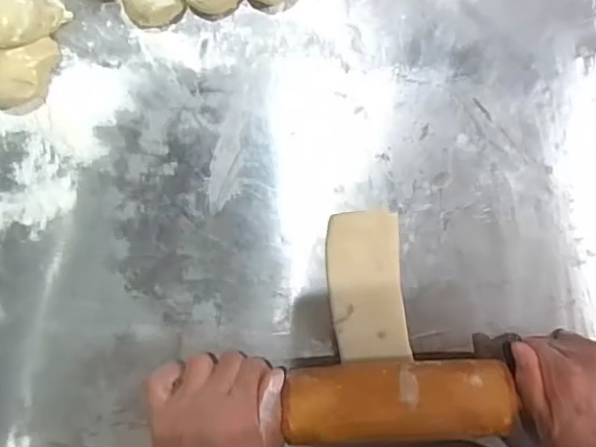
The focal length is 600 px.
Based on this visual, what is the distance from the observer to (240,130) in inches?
19.43

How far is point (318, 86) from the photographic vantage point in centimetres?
48.4

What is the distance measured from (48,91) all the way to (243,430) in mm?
307

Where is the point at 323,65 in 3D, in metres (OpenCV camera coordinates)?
(0.021, -0.130, 0.482)

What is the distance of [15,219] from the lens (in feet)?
1.655

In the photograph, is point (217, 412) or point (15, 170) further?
point (15, 170)

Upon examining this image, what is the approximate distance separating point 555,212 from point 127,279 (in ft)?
1.158

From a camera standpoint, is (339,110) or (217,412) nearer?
(217,412)

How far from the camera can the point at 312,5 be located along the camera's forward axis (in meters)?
0.477

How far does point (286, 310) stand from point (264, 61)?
0.204 m

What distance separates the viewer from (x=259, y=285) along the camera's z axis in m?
0.504

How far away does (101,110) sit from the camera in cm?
49.3

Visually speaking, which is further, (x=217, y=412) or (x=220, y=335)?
(x=220, y=335)

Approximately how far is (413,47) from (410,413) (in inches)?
10.95

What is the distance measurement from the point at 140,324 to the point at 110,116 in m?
0.172

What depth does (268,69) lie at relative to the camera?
1.585ft

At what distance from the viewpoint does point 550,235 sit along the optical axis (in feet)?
1.610

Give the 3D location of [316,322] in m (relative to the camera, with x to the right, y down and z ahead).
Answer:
(0.016, 0.078, 0.504)

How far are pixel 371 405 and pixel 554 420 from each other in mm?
127

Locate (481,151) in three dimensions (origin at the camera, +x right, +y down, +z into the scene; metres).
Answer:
(0.149, -0.059, 0.482)

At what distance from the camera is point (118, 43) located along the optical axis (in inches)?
19.24
